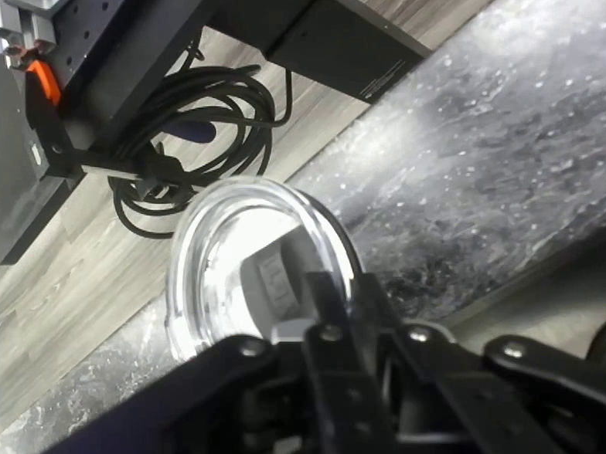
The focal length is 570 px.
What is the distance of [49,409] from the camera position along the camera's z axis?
370mm

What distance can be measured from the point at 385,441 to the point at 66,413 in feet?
1.096

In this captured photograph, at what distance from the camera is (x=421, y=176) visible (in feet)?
0.725

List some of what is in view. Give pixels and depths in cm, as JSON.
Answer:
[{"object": "grey-brown wood-look floor", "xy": [97, 286], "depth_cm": 163.0}]

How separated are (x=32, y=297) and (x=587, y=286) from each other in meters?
1.857

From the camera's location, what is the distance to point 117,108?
384 mm

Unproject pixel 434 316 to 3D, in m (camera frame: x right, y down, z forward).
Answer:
(0.048, 0.033, 0.216)

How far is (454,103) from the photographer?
0.704ft

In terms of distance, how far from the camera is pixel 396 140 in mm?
227

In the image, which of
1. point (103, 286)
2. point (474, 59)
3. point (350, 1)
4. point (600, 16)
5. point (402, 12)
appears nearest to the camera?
point (600, 16)

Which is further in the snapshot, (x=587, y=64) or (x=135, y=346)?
(x=135, y=346)

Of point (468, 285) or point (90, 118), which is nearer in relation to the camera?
point (468, 285)

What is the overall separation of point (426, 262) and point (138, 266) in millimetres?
1411

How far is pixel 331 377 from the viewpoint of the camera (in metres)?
0.104

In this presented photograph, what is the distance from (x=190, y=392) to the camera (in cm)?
10.2

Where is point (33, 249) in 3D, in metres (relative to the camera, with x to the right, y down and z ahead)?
(-0.909, 0.077, 1.834)

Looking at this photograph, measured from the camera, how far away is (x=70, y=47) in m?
0.395

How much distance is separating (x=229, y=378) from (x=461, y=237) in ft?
0.421
